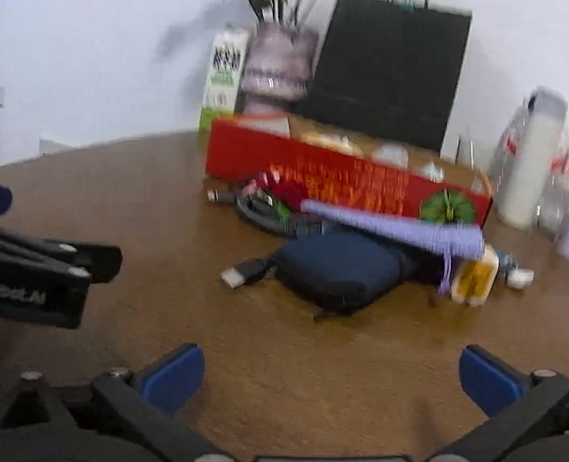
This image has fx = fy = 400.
- I'm trying to tell which is farther from the camera, the dark blue zip case at (344,268) or the red open box at (333,177).
- The red open box.
- I'm trying to tell which is farther from the camera, the point at (448,34) or the USB plug at (244,271).
- The point at (448,34).
- I'm trying to tell which is farther from the camera, the lilac knitted pouch at (397,231) or the point at (544,412).
- The lilac knitted pouch at (397,231).
- I'm trying to tell which is farther from the camera, the point at (222,18) or the point at (259,293).
- The point at (222,18).
- I'm trying to tell which is farther from the camera, the point at (365,51) or the point at (370,303).
- The point at (365,51).
